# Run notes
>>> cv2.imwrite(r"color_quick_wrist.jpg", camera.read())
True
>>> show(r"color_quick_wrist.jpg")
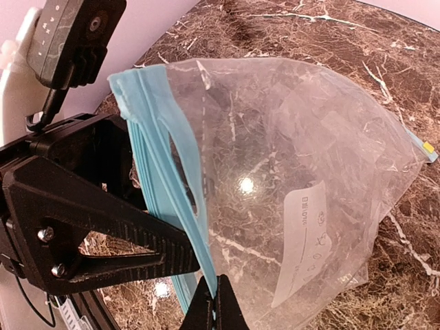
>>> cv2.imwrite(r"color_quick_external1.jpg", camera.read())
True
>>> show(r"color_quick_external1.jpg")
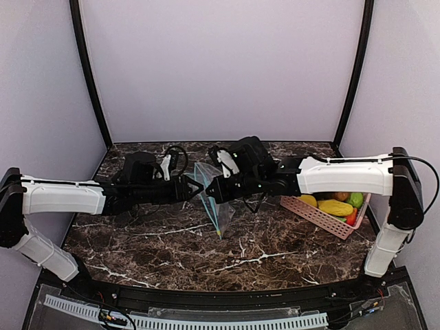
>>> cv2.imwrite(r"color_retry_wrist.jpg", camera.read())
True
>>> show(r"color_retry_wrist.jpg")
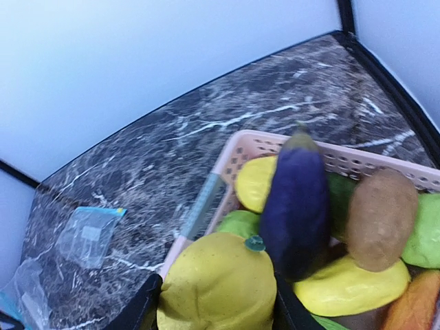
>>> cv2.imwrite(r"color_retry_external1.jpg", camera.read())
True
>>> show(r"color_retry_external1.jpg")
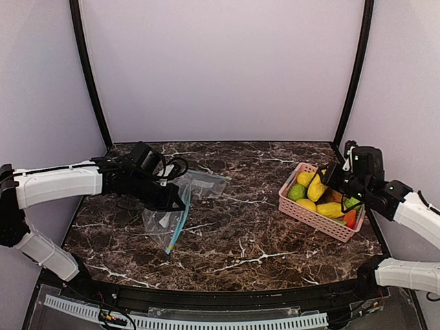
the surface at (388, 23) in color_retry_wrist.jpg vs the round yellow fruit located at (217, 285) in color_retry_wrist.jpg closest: the round yellow fruit located at (217, 285) in color_retry_wrist.jpg
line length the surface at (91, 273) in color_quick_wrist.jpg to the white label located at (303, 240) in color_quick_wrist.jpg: 212 mm
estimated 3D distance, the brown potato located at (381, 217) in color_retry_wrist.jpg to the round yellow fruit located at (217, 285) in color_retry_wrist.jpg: 151 mm
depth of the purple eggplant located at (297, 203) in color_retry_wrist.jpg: 189 mm
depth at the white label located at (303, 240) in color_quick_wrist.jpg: 232 mm
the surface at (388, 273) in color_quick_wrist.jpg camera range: 179 mm
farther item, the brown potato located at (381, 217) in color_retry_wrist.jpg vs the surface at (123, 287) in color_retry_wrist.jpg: the surface at (123, 287) in color_retry_wrist.jpg
